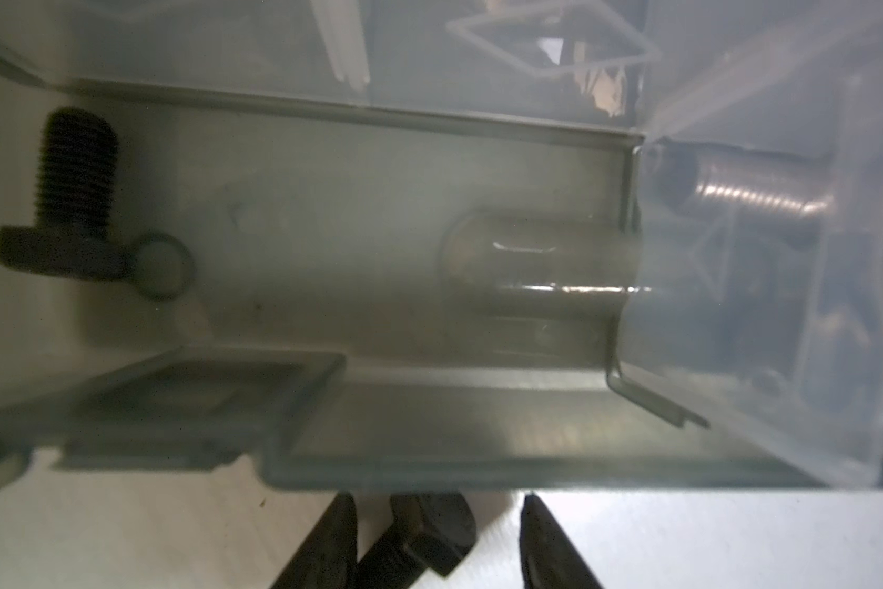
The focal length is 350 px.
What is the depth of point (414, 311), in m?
0.09
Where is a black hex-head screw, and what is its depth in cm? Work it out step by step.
Position in the image: (64, 246)
Opposite edges: (59, 276), (75, 108)
Size in pixels = sqrt((75 - 59)**2 + (276 - 108)**2) = 169 px
Physical size ~ 3.3 cm
Depth = focal length * physical size / size in pixels = 350 * 3.3 / 169 = 6.8 cm
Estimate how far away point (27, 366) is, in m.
0.08
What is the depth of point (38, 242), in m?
0.07
